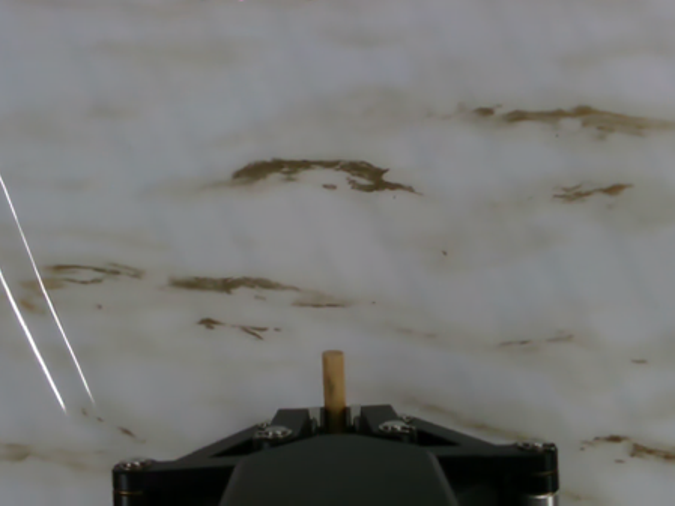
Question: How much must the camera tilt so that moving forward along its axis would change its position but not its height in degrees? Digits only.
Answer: 86

